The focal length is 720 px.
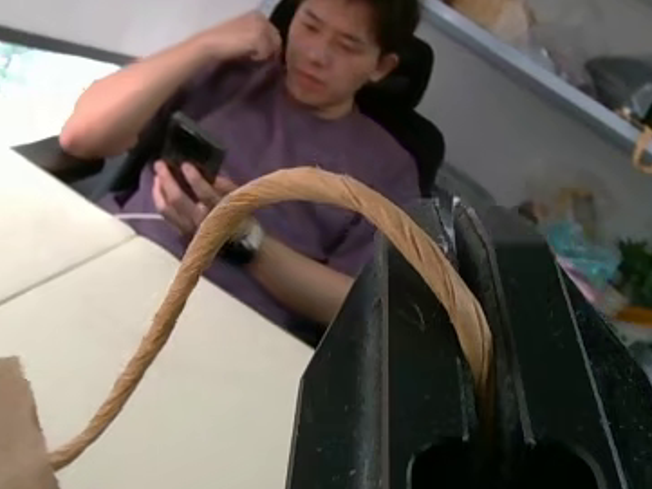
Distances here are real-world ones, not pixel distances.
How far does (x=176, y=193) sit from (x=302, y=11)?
357 millimetres

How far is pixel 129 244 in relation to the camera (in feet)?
2.195

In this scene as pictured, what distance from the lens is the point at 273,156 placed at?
3.542 ft

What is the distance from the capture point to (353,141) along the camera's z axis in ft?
3.707

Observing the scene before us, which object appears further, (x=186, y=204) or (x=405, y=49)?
(x=405, y=49)

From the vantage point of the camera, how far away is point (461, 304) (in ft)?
0.224

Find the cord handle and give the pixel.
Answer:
[230,212]

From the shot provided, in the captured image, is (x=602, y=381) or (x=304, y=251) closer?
(x=602, y=381)

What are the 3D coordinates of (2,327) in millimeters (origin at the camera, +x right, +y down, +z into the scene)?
(-202, 51, 466)

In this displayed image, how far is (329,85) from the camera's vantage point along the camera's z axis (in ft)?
3.583

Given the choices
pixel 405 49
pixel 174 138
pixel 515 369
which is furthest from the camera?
pixel 405 49

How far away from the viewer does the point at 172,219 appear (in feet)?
3.062

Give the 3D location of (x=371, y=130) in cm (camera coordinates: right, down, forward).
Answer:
(7.4, -18.8, 115.9)

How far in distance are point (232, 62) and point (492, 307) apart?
1103mm

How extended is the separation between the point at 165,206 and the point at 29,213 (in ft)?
1.032

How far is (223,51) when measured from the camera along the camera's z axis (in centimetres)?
106.0

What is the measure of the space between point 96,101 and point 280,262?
355mm

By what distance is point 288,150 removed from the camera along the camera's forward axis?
42.74 inches
